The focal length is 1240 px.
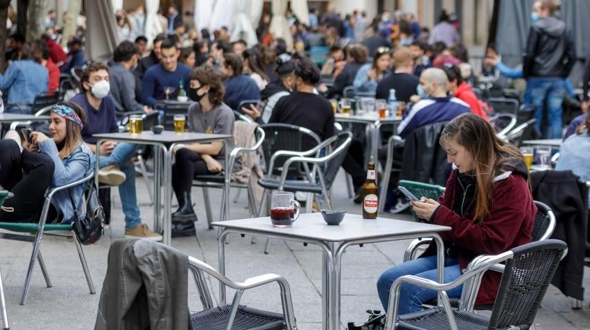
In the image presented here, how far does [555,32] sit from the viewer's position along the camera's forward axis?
15018 millimetres

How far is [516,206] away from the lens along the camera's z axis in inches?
213

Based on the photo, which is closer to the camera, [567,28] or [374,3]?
[567,28]

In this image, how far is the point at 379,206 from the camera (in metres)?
11.4

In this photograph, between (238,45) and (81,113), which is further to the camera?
(238,45)

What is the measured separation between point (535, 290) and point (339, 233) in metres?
0.84

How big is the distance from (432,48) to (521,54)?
1292 mm

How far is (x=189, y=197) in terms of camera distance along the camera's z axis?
10.1m

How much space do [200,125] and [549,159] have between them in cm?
297

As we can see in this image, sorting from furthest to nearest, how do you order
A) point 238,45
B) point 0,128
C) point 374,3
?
point 374,3 > point 238,45 > point 0,128

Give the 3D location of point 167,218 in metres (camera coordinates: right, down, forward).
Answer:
(-0.93, 0.39, 9.08)

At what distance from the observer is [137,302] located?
4460mm

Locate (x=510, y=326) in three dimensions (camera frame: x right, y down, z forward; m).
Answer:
(0.84, 0.63, 4.81)

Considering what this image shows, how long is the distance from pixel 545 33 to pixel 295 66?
531 cm

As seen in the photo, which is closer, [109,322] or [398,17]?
[109,322]

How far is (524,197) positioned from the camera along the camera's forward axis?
545 cm

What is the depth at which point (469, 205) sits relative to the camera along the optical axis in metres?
5.56

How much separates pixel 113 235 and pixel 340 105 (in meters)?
3.18

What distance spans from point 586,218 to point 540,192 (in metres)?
0.31

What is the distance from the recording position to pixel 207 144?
10.0 metres

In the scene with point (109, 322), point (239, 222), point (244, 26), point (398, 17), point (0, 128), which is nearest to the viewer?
point (109, 322)

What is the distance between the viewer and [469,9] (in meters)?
50.9

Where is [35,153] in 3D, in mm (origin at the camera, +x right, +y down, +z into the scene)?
(-1606, -74, 7705)
